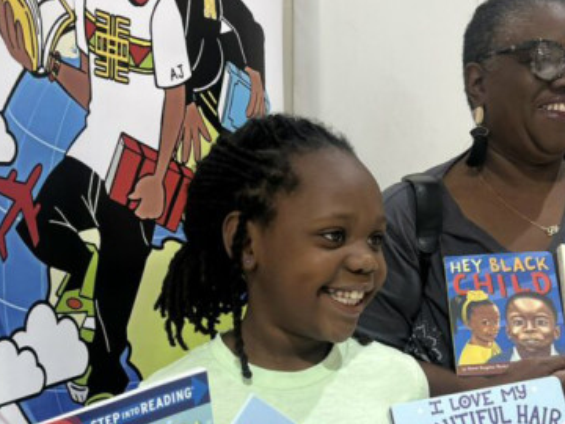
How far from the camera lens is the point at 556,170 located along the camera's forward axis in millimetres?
1324

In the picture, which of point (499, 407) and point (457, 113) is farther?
point (457, 113)

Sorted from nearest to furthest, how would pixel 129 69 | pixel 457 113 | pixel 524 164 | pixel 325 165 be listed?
1. pixel 325 165
2. pixel 129 69
3. pixel 524 164
4. pixel 457 113

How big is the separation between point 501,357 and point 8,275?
78 centimetres

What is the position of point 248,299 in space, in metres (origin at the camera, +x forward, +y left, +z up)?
(1.01, 0.05, -0.13)

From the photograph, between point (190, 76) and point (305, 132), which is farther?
point (190, 76)

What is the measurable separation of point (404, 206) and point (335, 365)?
0.34 meters

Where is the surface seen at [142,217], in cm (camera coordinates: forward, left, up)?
(114, 23, -1)

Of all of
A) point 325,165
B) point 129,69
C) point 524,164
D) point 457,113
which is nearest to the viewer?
point 325,165

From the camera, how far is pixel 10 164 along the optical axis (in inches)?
36.8

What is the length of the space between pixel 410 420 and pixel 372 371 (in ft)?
0.43

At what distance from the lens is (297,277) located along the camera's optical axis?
90 cm

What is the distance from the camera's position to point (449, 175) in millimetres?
1308

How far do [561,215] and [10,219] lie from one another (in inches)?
37.3

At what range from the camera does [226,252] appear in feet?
3.28

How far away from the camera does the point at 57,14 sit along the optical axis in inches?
38.8

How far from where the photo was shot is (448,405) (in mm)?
927

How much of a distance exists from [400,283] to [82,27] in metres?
0.65

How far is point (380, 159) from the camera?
173 cm

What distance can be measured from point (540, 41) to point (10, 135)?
0.89 m

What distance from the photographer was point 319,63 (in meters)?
1.52

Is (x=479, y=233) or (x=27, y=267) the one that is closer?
(x=27, y=267)

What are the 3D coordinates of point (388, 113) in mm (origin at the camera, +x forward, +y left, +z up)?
(1748, -268, 247)
